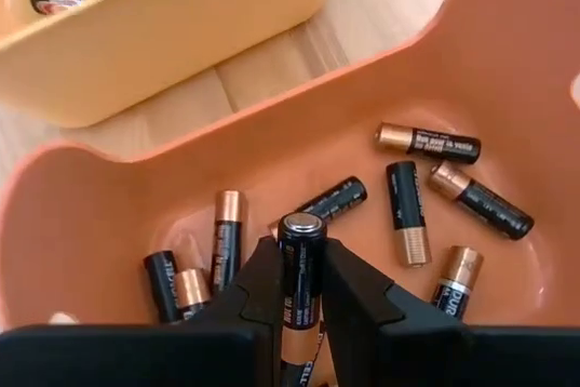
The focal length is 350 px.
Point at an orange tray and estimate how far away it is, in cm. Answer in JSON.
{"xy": [476, 80], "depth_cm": 15.3}
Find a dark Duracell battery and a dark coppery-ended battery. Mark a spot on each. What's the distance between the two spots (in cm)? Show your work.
Dark Duracell battery: at (455, 185), depth ≈ 16.1 cm
Dark coppery-ended battery: at (402, 172), depth ≈ 16.2 cm
Offset in the image plane ≈ 2.5 cm
Depth offset = 16.2 - 16.1 = 0.1 cm
Straight-line distance = √(offset in the image plane² + depth offset²) = √(2.5² + 0.1²) = 2.5 cm
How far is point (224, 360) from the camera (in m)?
0.04
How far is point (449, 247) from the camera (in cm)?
16.3
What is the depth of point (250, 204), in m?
0.18
